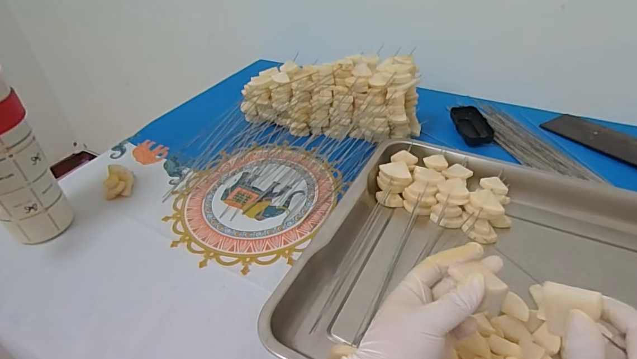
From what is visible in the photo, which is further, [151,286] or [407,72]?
[407,72]

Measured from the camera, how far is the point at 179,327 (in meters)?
0.427

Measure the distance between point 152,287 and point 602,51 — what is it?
0.945 meters

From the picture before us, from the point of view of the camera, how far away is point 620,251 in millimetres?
471

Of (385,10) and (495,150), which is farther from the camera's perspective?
(385,10)

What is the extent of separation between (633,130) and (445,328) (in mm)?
783

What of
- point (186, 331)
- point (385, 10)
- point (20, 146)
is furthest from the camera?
point (385, 10)

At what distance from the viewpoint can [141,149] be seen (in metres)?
0.712

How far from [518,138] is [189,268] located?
588mm

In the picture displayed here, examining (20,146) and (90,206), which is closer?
(20,146)

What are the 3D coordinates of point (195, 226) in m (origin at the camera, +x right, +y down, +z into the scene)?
(-0.182, 0.069, 0.555)

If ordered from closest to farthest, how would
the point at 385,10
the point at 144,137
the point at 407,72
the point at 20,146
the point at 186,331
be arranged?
the point at 186,331, the point at 20,146, the point at 407,72, the point at 144,137, the point at 385,10

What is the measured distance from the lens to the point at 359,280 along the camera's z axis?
0.458 metres

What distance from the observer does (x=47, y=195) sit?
0.517 meters

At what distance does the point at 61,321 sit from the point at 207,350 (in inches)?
7.58

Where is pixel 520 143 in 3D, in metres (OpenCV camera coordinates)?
(0.354, -0.063, 0.655)

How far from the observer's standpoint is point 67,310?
1.518ft

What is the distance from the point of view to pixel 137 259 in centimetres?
50.9

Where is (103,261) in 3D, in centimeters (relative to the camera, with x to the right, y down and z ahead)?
(-29.5, 11.2, 51.3)

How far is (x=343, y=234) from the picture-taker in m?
0.477

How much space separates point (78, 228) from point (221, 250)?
0.243 meters

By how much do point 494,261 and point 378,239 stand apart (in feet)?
0.657

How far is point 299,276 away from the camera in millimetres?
421
